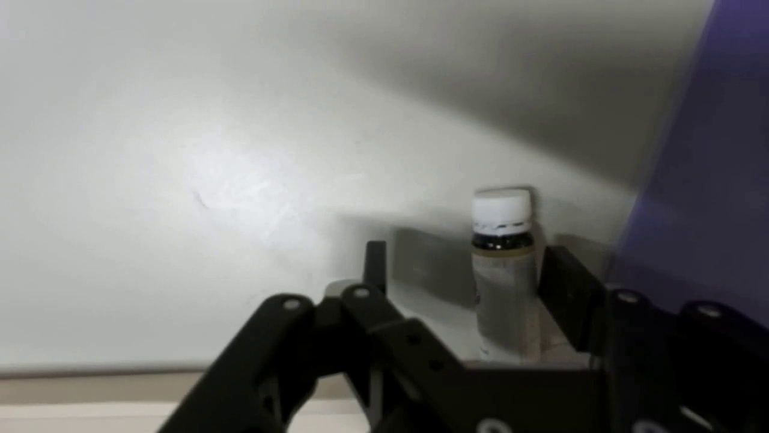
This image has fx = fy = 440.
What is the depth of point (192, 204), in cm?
18.5
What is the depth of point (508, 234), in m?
0.167
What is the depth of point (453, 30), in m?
0.169
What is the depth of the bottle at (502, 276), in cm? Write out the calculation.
True size ≈ 2.3 cm
Edges: (475, 279), (536, 274)
Apparent size = sqrt((536 - 475)^2 + (279 - 274)^2) = 61 px
Distance from the camera = focal length * true size / apparent size = 440 * 2.3 / 61 = 16.6 cm
